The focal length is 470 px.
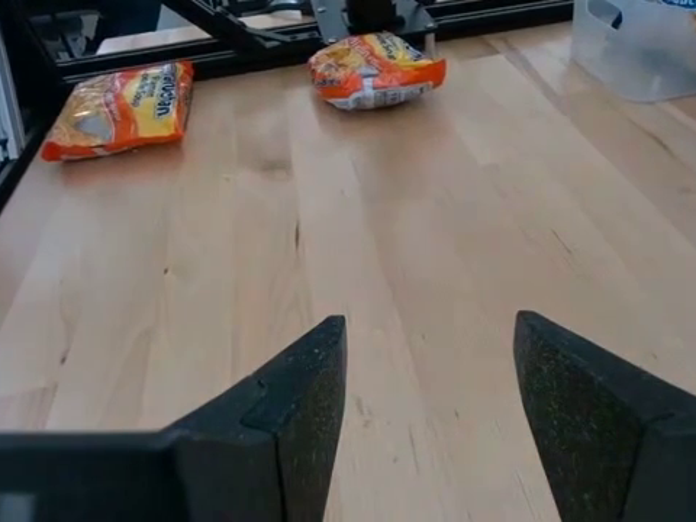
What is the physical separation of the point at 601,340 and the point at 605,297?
3.0 centimetres

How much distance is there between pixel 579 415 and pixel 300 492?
0.046m

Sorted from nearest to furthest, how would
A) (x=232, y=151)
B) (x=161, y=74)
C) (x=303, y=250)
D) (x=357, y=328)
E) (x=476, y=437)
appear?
(x=476, y=437), (x=357, y=328), (x=303, y=250), (x=232, y=151), (x=161, y=74)

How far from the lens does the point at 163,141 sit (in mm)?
414

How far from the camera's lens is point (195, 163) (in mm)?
403

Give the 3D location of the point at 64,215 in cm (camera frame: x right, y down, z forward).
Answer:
(-21.4, -3.5, 37.3)

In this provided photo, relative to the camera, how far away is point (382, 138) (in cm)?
39.5

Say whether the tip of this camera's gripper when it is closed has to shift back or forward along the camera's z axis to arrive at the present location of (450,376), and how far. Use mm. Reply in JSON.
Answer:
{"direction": "forward", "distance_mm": 124}

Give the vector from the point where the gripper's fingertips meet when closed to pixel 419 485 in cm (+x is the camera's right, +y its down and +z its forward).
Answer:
(1.1, 7.6, 9.0)

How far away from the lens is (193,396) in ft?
0.801

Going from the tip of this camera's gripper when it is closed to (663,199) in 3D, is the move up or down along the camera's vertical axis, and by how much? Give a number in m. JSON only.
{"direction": "up", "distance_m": 0.060}

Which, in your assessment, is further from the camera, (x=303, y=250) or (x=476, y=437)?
(x=303, y=250)

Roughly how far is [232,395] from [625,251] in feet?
0.905

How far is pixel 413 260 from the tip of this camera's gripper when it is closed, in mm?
186

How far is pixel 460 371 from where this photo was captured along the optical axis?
233 millimetres

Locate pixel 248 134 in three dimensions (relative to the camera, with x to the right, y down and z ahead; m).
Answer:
(-0.087, -0.113, 0.426)

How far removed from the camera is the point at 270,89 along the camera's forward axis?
19.11 inches

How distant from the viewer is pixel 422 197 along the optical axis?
1.095ft

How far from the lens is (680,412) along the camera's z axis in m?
0.060

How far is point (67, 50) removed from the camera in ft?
1.731

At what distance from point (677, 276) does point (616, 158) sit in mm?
120

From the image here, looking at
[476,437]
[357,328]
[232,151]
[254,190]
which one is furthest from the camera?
[232,151]

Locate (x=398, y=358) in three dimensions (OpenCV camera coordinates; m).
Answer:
(0.026, 0.050, 0.243)

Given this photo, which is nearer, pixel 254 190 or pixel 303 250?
pixel 303 250

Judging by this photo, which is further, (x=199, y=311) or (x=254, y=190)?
(x=254, y=190)

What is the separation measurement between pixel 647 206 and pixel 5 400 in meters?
0.394

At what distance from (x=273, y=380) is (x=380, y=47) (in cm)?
41.0
